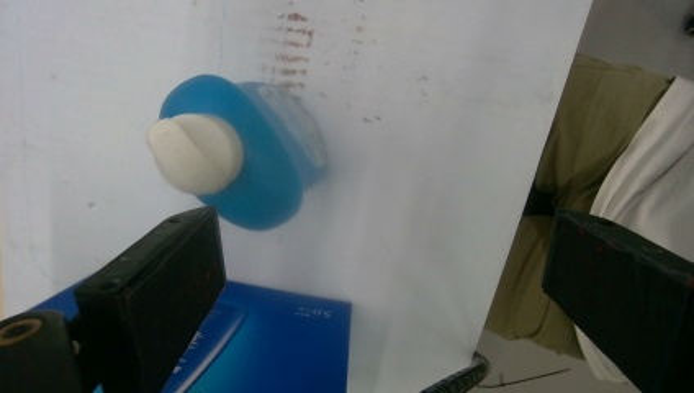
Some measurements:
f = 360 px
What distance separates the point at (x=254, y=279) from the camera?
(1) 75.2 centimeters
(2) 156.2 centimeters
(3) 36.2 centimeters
(3) 36.2 centimeters
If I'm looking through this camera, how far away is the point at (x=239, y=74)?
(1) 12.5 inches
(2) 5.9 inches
(1) 12.5 inches
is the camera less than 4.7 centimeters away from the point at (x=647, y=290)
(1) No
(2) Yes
(1) No
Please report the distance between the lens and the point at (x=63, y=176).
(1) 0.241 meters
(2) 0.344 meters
(2) 0.344 meters
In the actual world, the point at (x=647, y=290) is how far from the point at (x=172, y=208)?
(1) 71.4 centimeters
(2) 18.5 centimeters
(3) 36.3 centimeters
(3) 36.3 centimeters
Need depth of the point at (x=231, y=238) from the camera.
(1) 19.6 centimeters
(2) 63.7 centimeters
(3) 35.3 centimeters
(3) 35.3 centimeters
